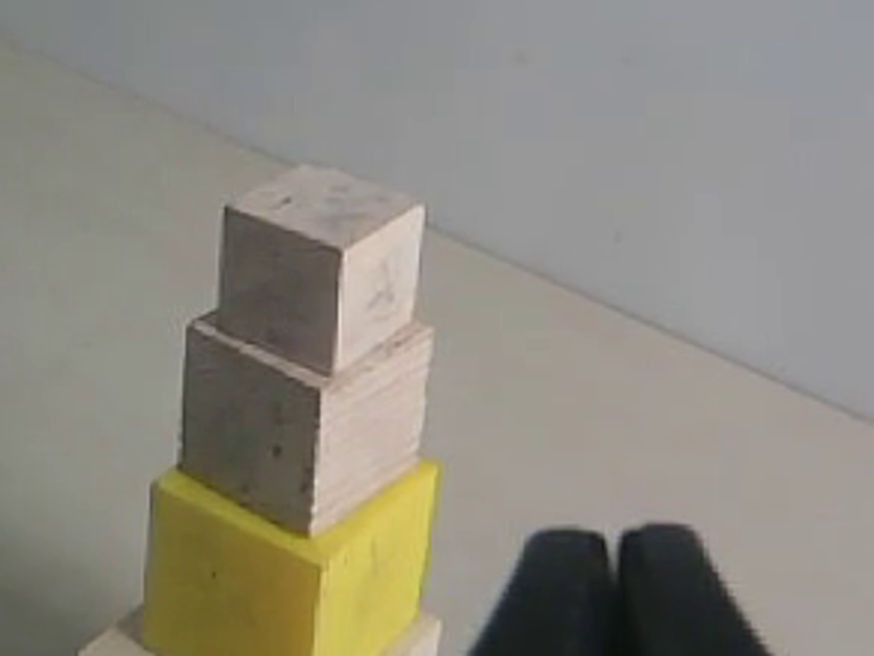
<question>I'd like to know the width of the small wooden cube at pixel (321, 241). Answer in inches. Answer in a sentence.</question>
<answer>The real width of the small wooden cube at pixel (321, 241) is roughly 2.2 inches.</answer>
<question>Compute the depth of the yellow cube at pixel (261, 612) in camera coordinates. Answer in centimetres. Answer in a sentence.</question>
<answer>The yellow cube at pixel (261, 612) is at a depth of 42.3 centimetres.</answer>
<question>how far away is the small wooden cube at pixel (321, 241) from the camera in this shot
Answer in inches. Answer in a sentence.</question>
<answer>The small wooden cube at pixel (321, 241) has a depth from the camera of 15.1 inches.</answer>
